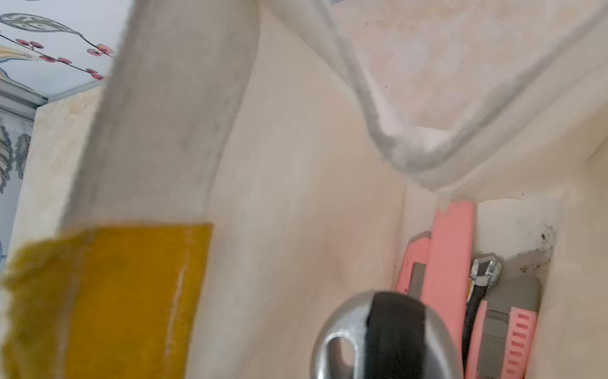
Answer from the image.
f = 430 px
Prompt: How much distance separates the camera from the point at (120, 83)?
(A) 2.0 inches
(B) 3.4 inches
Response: (B)

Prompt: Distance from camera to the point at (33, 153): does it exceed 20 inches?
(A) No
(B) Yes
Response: (B)

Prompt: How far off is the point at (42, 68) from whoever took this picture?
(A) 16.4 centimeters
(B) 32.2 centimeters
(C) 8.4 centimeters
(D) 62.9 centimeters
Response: (D)

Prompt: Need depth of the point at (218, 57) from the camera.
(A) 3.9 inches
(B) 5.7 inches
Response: (A)

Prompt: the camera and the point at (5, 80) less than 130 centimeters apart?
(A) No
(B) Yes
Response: (B)

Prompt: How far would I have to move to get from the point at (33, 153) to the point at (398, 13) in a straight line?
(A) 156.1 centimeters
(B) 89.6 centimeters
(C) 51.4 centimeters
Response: (C)

